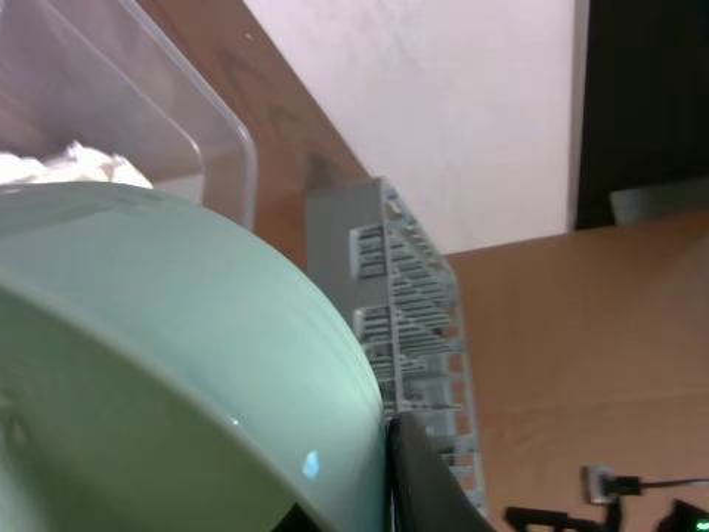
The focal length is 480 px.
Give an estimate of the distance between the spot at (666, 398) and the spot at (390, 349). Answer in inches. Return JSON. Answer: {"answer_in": 31.1}
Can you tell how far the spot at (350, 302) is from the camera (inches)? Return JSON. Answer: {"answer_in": 21.1}
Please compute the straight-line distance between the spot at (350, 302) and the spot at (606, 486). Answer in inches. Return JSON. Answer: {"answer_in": 13.8}
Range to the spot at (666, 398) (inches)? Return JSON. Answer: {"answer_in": 37.8}
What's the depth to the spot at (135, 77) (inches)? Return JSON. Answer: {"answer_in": 10.1}
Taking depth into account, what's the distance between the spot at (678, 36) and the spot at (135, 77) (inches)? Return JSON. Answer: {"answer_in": 26.8}
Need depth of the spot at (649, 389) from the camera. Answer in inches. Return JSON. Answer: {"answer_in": 38.5}
